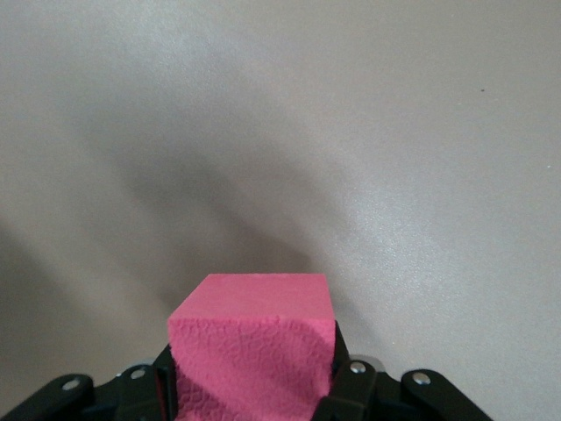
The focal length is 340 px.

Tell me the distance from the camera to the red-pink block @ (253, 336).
approx. 12 cm
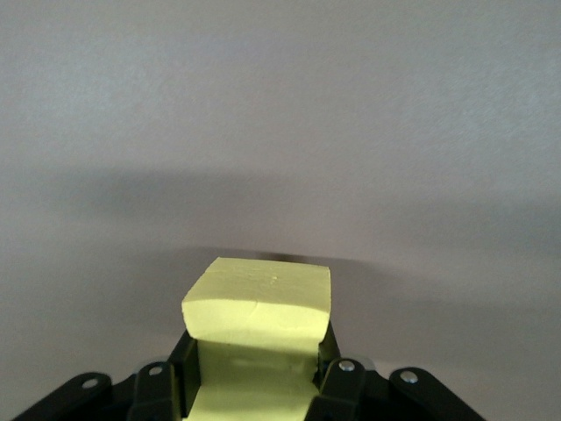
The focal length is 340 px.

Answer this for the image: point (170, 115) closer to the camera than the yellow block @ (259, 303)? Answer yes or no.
no
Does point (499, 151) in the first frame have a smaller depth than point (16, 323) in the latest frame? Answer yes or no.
yes
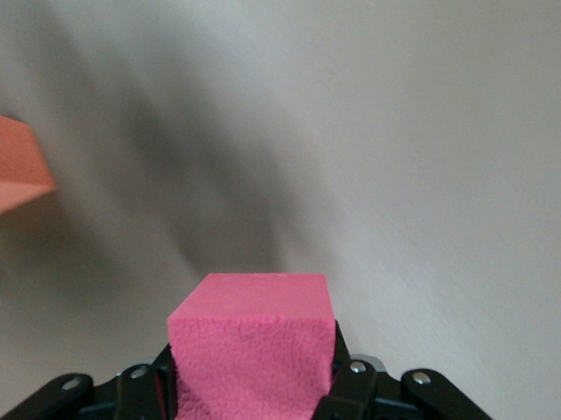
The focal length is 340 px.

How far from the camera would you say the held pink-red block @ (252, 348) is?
approx. 12 cm
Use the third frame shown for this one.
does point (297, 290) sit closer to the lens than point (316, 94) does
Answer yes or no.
yes
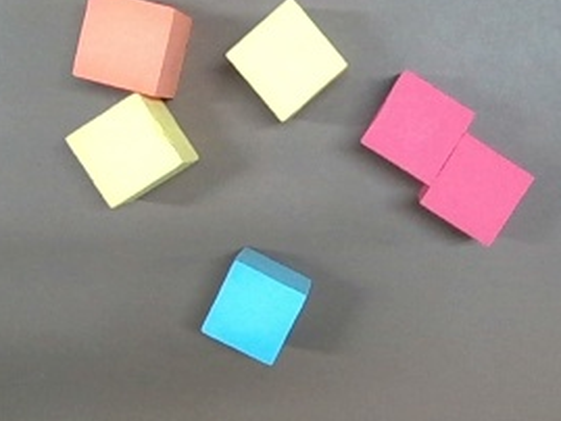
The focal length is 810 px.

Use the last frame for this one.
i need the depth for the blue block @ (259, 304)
approx. 59 cm
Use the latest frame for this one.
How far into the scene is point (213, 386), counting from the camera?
approx. 67 cm
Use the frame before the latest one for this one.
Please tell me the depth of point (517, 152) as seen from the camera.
approx. 25 cm
